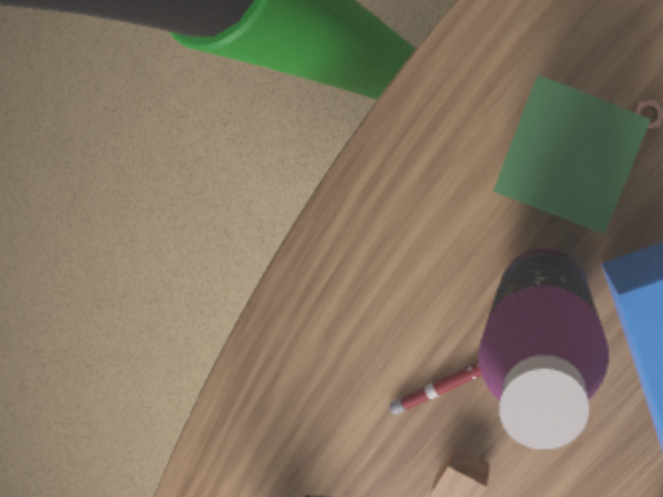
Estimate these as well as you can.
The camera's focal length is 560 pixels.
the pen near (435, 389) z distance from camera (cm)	34.4
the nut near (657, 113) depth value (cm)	27.1
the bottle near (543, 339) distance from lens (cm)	18.8
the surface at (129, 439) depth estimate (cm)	137.0
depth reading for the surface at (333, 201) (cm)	35.7
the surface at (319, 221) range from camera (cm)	36.2
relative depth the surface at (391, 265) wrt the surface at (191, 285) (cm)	-85.3
